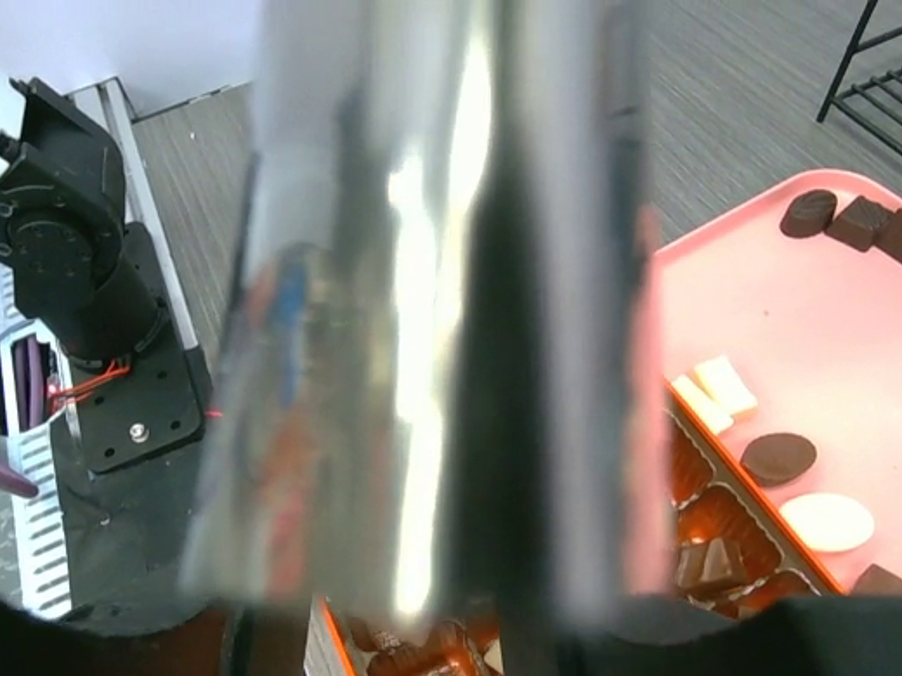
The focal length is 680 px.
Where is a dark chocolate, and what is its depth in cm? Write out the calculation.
Position in the image: (809, 215)
Opposite edges: (798, 237), (822, 189)
Apparent size = √((822 − 798)² + (237 − 189)²) = 54 px
Actual size ≈ 3.3 cm
Distance = focal length × actual size / apparent size = 680 × 3.3 / 54 = 41.6 cm
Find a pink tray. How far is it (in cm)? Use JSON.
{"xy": [849, 342], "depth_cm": 36.9}
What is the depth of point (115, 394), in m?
0.41
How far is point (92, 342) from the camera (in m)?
0.39
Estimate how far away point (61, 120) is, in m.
0.34
